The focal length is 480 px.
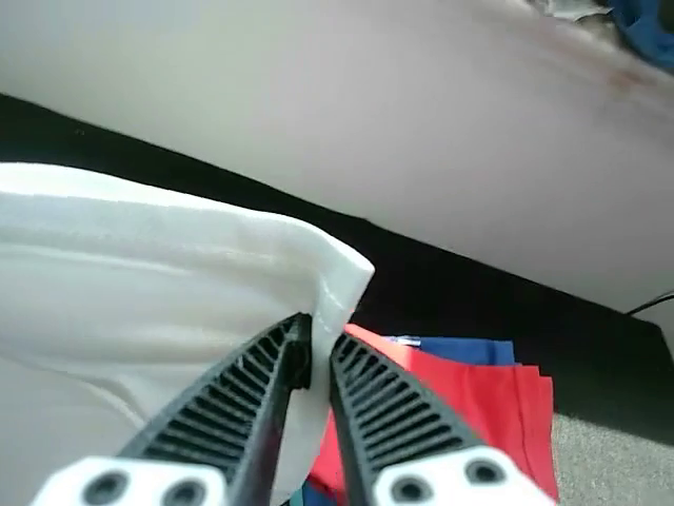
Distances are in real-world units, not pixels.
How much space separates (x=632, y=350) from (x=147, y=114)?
1.913ft

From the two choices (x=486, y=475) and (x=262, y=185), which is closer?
(x=486, y=475)

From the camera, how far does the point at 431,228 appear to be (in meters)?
0.546

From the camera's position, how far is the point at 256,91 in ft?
1.492

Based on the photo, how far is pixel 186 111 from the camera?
0.476 m

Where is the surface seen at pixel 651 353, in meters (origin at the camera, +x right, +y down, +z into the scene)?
(0.366, 0.124, 0.549)

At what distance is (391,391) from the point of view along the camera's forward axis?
3.89 inches

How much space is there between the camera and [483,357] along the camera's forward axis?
0.366 metres

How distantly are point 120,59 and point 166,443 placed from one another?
448 millimetres

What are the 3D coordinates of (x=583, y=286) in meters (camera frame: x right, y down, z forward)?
(0.308, 0.050, 0.587)

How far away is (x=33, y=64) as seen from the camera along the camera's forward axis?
454 millimetres

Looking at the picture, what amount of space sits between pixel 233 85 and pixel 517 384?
35.3 centimetres

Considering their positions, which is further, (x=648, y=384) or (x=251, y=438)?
(x=648, y=384)

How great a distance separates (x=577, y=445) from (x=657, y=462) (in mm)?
96

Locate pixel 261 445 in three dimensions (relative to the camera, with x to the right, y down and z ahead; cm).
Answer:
(-1.3, 3.6, 8.8)

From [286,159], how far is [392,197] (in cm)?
12.1

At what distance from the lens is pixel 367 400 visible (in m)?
0.097

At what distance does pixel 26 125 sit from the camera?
44.1 cm

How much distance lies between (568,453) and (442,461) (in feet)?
1.404

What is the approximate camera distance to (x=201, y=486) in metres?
0.072

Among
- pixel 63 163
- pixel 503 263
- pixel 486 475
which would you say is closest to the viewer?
pixel 486 475

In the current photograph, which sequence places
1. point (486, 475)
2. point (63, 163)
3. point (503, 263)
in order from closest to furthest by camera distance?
point (486, 475)
point (63, 163)
point (503, 263)

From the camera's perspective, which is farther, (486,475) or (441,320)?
(441,320)
